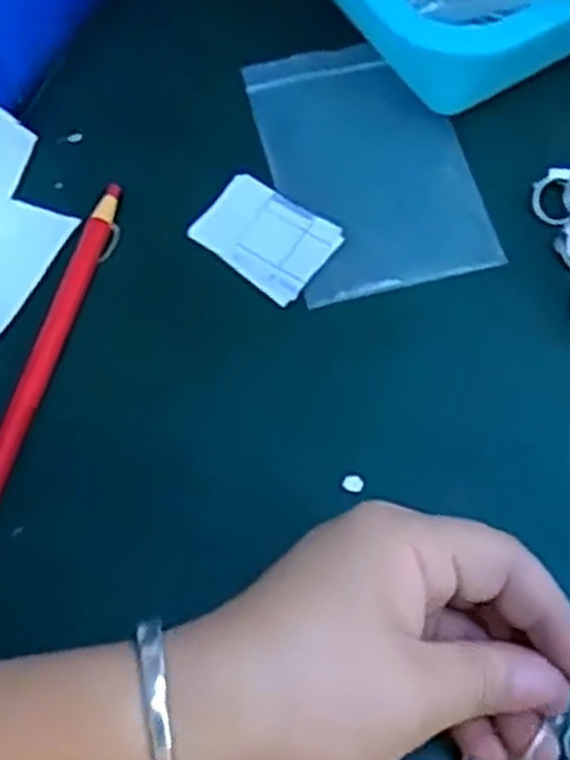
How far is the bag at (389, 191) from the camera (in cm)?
39.5
